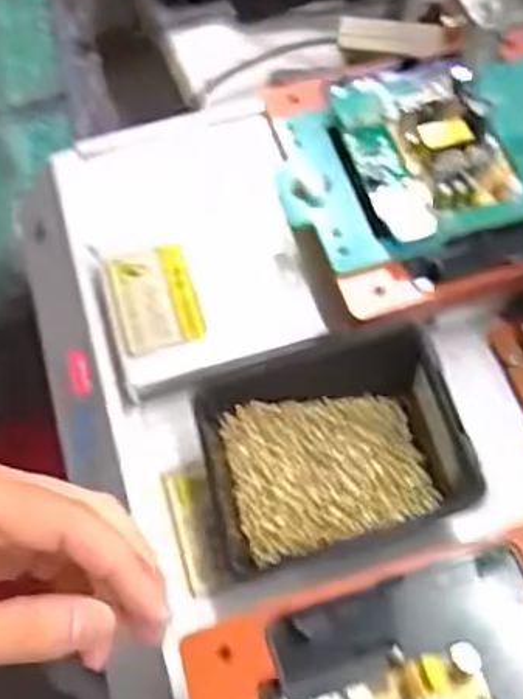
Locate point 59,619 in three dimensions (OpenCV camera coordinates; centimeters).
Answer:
(-7.0, 9.4, 30.7)

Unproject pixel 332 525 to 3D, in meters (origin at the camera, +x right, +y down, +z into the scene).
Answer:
(0.039, 0.096, 0.468)

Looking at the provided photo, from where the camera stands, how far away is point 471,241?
1.696ft

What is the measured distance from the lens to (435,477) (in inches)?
19.44

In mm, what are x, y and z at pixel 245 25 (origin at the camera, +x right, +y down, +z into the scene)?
(-15, -356, 989)

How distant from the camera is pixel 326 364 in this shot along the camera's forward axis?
498 mm

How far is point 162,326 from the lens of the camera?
563 millimetres

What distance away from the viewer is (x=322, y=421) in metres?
0.510

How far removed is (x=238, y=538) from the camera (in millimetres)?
474

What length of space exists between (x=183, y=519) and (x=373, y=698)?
172 mm

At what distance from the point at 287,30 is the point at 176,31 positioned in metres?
0.127

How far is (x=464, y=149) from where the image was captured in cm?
52.5

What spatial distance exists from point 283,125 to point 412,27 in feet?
1.077

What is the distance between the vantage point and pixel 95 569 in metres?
0.308

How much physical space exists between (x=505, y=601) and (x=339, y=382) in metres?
0.165

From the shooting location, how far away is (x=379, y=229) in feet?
1.714

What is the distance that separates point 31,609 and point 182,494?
0.210 meters
